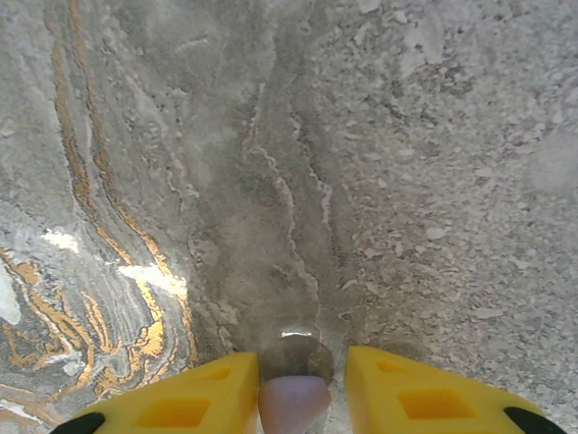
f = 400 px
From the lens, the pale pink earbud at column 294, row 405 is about 8.8cm away.
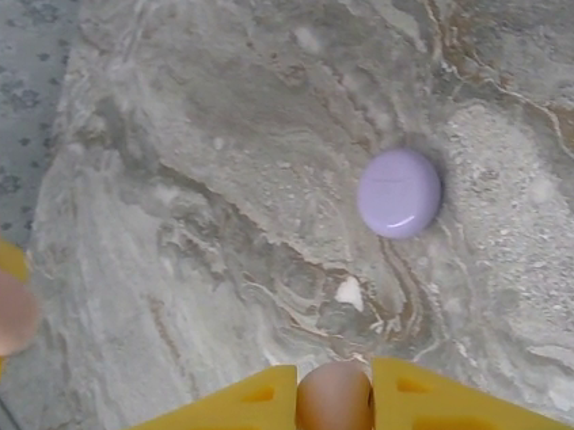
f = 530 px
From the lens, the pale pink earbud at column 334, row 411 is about 8.0cm away.
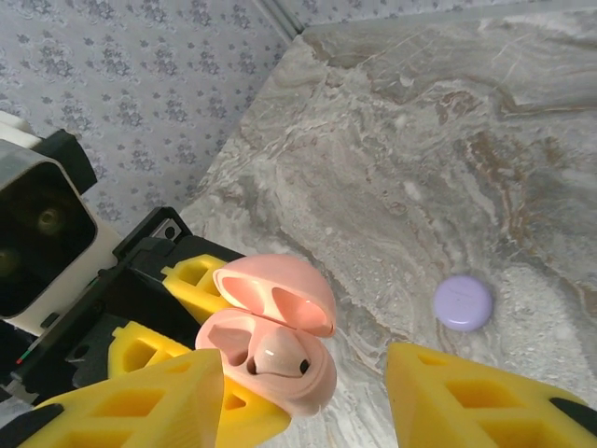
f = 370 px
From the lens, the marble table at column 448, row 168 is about 40.4cm away.
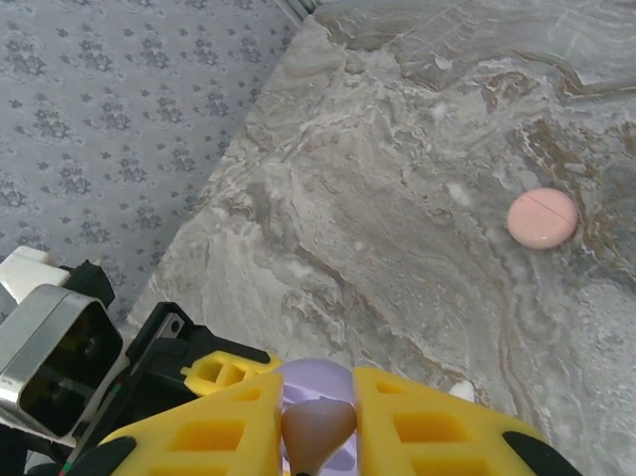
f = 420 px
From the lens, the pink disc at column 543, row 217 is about 32.0cm away.
